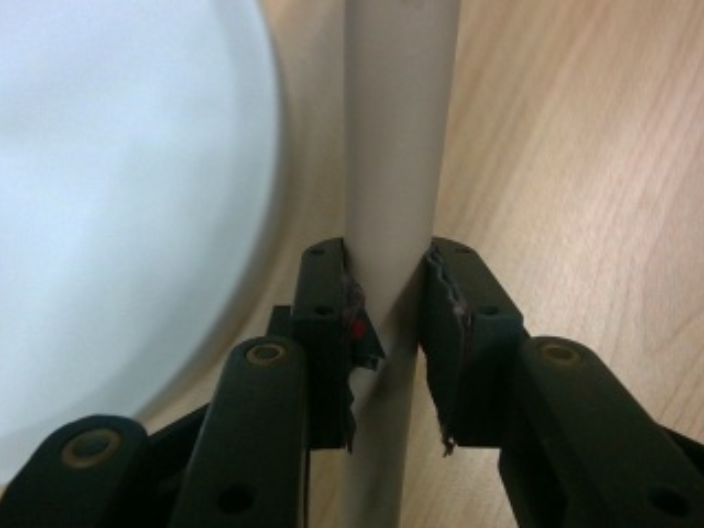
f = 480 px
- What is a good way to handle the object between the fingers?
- Keep a firm, even grip on both sides and lift it slowly so it doesn't twist or knock anything nearby.
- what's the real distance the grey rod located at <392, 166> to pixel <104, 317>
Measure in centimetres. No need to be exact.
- 10 centimetres
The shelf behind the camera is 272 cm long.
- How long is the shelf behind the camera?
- The shelf behind the camera is 272 cm long.
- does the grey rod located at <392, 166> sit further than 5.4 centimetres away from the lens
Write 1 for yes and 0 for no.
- 1
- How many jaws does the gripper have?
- Two jaws
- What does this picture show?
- A dark gripper with worn pads is closed around a long pale rod above a wood-grain surface, with part of a round white plate-like object on the left.
